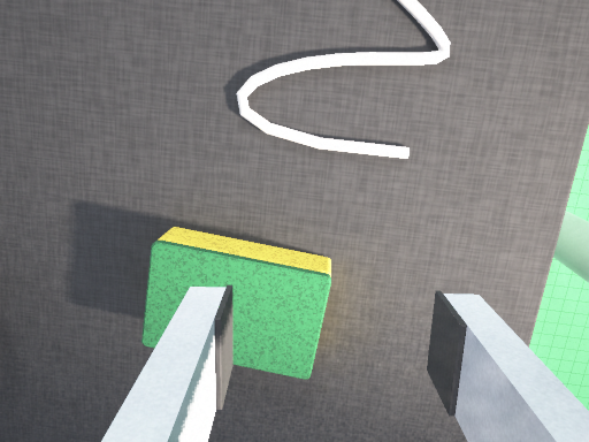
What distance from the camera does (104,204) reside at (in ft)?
0.833

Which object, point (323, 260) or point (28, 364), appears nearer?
point (323, 260)

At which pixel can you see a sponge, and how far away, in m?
[261,296], 0.227 m

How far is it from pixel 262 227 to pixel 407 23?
0.124m

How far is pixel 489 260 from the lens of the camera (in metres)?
0.245

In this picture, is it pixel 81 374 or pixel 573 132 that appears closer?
pixel 573 132

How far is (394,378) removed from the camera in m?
0.268

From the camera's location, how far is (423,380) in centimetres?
26.7

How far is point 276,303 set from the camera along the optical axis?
0.747ft

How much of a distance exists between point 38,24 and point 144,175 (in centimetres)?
9.0

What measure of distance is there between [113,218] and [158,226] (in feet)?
0.084

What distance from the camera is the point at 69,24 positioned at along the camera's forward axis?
230 millimetres

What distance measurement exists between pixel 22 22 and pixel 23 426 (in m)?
0.245

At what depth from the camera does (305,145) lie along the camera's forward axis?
0.777 ft

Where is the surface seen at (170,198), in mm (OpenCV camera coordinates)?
(-67, -12, 250)

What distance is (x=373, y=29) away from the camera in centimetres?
22.0

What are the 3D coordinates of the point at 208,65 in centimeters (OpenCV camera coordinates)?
(-4.3, -7.8, 23.0)
